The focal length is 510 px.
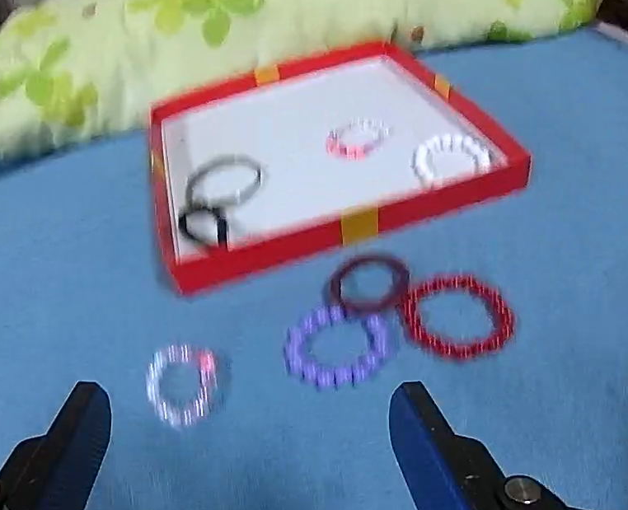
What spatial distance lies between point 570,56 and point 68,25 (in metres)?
0.609

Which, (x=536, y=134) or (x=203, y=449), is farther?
(x=536, y=134)

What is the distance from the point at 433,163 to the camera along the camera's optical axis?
0.389 m

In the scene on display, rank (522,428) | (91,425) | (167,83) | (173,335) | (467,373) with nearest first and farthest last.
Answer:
(91,425)
(522,428)
(467,373)
(173,335)
(167,83)

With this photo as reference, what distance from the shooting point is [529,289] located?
291mm

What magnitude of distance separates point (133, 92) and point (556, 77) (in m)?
0.465

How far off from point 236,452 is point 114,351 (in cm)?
11.3

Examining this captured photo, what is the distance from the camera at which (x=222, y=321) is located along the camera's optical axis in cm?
30.8

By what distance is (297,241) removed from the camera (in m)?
0.325

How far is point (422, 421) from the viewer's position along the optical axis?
0.334 feet

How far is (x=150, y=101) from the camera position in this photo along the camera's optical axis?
19.78 inches

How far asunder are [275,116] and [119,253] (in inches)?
8.08

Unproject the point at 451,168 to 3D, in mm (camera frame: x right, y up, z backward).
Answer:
(108, 67, -382)

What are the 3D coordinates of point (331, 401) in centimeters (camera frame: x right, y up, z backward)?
(1.0, -7.7, -25.9)

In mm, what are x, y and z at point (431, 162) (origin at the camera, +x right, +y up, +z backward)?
(94, 73, -391)

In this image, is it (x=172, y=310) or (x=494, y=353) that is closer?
(x=494, y=353)

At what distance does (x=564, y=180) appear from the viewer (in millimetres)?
361

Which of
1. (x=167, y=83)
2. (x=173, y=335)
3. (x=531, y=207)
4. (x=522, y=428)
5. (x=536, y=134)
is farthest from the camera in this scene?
(x=167, y=83)

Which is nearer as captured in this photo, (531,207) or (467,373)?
(467,373)

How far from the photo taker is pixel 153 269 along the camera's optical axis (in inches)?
13.90

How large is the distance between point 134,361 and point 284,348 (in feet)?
0.311

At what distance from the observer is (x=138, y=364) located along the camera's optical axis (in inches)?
11.48

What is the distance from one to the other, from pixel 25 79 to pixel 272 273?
1.275 feet
